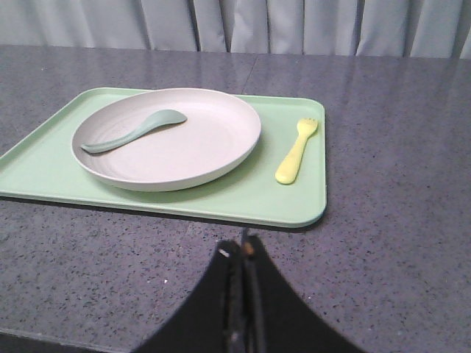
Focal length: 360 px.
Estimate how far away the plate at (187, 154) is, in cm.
40.9
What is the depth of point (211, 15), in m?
0.733
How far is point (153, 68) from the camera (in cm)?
69.4
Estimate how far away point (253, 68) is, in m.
0.684
